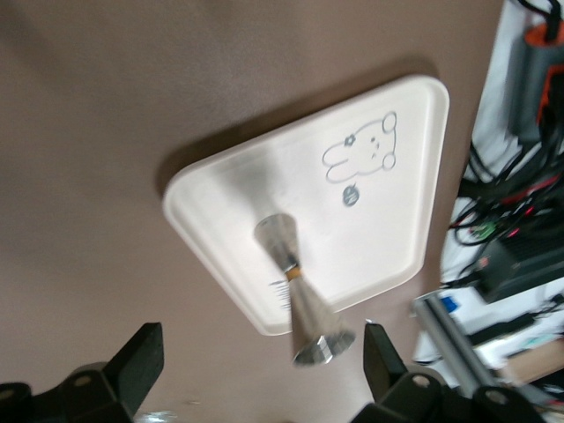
Compute the depth of the spot at pixel (217, 175) in camera coordinates. I need it in centimetres. Just the number. 24.3
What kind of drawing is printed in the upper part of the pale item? It is a simple line drawing of a cartoon animal with a round mark beside it.
Compute the depth of the spot at pixel (500, 46) in camera coordinates. I need it in centimetres. Just the number. 25.9
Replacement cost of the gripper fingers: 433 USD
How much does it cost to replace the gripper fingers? 433 USD
I want the one farther from the camera, the metal jigger seen at (295, 292) or the cream rabbit tray seen at (397, 229). cream rabbit tray
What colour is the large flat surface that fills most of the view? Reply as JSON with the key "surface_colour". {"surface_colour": "brown"}
farther from camera: the spot at pixel (4, 127) or the spot at pixel (217, 306)? spot at pixel (217, 306)
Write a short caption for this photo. Metal jigger on a white cartoon tray
